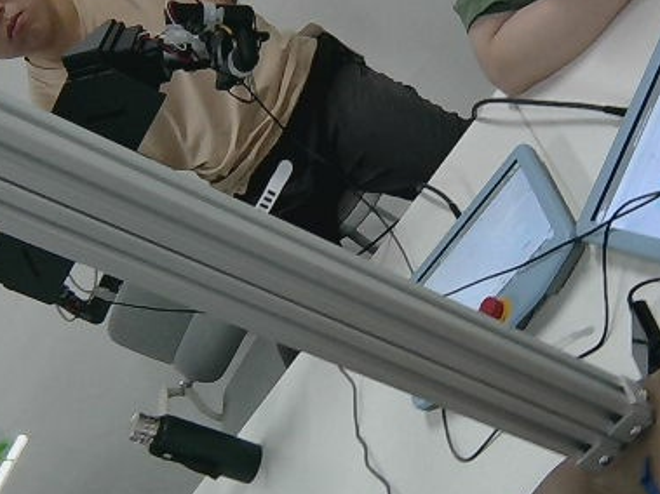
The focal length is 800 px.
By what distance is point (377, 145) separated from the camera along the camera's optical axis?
1456 millimetres

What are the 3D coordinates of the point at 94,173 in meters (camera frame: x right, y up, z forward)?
(-0.117, 0.037, 0.408)

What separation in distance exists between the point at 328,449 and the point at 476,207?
1.427 ft

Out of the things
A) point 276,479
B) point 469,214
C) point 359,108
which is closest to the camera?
point 469,214

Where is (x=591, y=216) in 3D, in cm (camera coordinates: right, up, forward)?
(26.7, 3.1, 81.2)

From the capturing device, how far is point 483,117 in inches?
46.47

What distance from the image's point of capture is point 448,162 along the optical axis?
122.1 centimetres

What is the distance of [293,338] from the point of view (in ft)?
1.55

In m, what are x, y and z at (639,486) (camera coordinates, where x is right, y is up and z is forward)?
(0.210, -0.162, 0.539)

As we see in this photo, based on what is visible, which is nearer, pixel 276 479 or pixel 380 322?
pixel 380 322

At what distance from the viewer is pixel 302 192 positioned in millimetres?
1537

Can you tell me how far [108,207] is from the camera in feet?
1.37

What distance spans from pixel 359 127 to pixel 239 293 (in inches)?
41.67

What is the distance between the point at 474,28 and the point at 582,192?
0.33 meters

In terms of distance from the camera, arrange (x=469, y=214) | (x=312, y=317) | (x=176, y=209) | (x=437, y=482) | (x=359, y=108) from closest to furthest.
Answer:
(x=176, y=209) → (x=312, y=317) → (x=437, y=482) → (x=469, y=214) → (x=359, y=108)

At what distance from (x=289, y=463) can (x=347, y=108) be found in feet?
2.12

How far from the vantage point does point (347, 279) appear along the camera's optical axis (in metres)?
0.46

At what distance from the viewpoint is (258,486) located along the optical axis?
1.36 m

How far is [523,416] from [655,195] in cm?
31.8

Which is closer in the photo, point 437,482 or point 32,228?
point 32,228

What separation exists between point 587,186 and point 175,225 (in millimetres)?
598

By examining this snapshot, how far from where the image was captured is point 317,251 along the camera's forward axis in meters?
0.46
